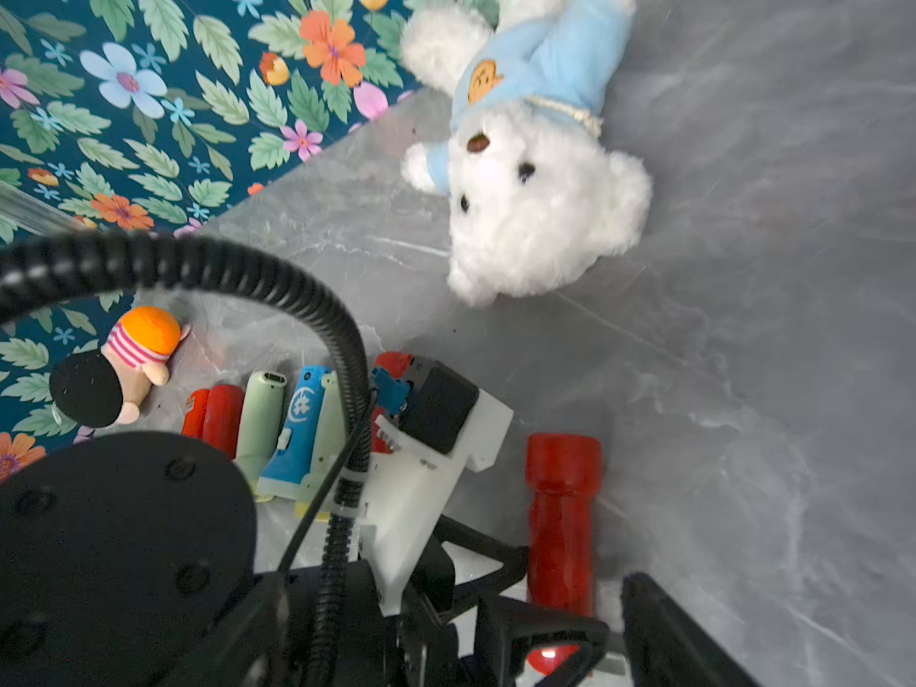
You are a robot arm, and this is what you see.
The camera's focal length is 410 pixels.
1. My fingers vs the red flashlight at (562, 456): how far apart, left to right?
[a] right 0.07 m
[b] left 0.07 m
a
